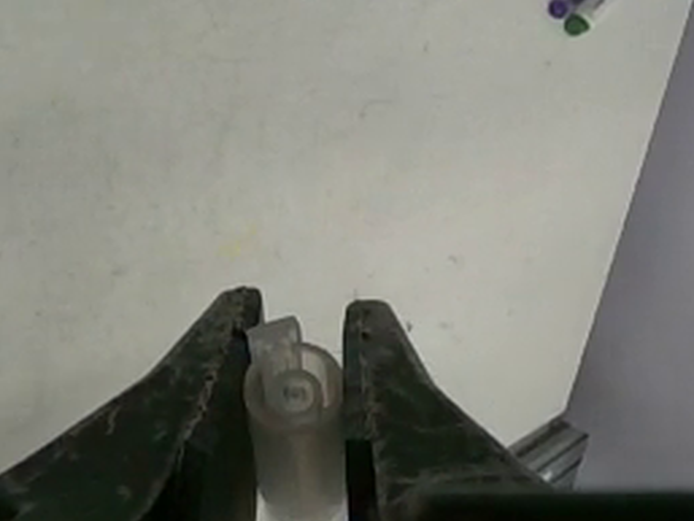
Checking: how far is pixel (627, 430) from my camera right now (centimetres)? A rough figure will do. 89
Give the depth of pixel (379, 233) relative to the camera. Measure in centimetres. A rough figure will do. 52
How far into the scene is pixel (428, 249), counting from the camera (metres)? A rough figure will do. 0.57
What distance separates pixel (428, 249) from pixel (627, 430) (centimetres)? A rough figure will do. 39
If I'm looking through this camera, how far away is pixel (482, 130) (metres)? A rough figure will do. 0.56
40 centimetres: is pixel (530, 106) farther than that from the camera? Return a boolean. True
